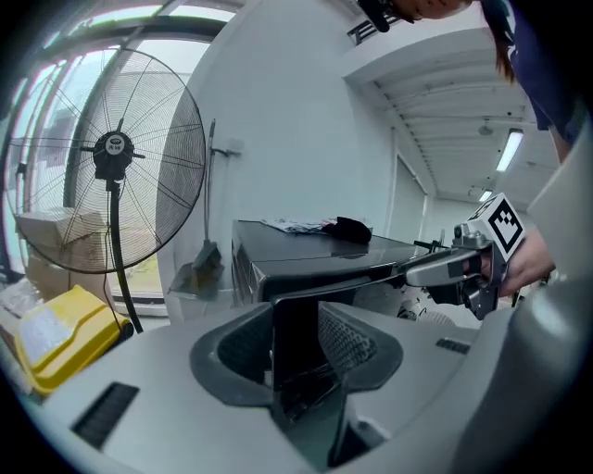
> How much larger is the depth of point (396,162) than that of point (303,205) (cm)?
Point (396,162) sits 75.2 centimeters further back.
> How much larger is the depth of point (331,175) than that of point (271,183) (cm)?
Point (331,175) sits 25.9 centimeters further back.
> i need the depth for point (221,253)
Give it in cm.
76.1 centimeters or so.
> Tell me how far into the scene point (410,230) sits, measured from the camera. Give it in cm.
Looks like 296.5 centimeters.
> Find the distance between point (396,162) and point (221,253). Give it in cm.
Around 255.3 centimeters, point to point.
